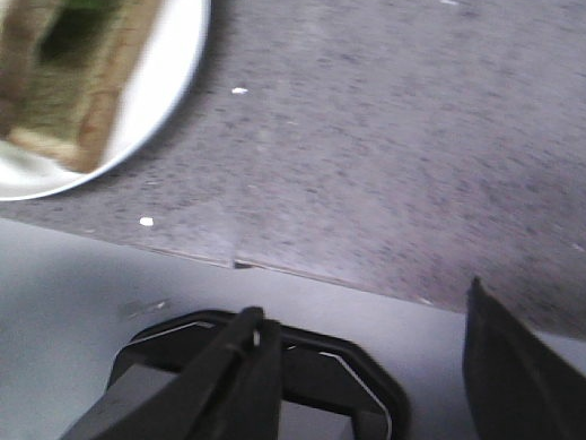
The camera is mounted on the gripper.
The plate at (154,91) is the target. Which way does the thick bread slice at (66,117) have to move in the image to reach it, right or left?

Right.

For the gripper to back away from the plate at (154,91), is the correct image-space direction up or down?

Down.

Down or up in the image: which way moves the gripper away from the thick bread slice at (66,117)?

Down.

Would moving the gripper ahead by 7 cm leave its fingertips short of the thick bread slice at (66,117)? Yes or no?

Yes.

